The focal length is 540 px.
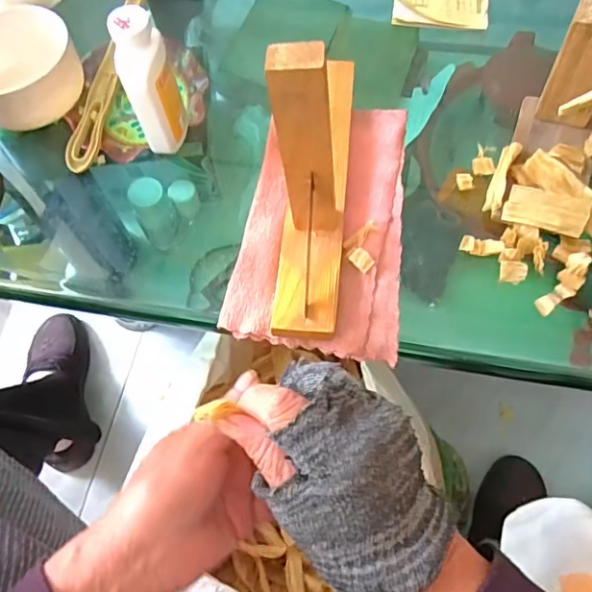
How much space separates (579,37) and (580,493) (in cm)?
61.7

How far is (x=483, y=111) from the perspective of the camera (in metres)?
0.701

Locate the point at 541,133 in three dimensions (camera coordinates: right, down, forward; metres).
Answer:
(0.210, -0.139, 0.464)

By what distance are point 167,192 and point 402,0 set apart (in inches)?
15.06

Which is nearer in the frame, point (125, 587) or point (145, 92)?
point (125, 587)

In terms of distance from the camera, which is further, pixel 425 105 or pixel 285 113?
pixel 425 105

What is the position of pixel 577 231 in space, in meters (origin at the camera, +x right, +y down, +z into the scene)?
(0.212, -0.049, 0.411)

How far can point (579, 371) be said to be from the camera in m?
0.580

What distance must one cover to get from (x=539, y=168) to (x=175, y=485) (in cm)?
35.2

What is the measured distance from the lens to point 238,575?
1.942 ft

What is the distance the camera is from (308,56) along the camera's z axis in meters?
0.281

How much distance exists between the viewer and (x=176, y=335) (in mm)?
920

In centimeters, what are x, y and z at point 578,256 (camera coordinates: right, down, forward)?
(21.2, -3.0, 40.8)

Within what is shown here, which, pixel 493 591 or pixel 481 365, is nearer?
pixel 493 591

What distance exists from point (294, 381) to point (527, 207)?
25.5 cm

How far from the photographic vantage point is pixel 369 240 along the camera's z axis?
0.426m

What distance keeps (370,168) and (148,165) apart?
399mm

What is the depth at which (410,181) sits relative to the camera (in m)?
0.770

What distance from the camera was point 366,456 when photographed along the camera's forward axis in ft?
0.781

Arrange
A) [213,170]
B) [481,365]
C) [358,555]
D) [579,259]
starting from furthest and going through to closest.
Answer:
1. [213,170]
2. [481,365]
3. [579,259]
4. [358,555]

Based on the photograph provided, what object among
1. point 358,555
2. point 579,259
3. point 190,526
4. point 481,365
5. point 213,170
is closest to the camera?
point 358,555

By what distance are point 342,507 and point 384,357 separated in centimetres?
17.5

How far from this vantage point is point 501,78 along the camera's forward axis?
66.9 cm
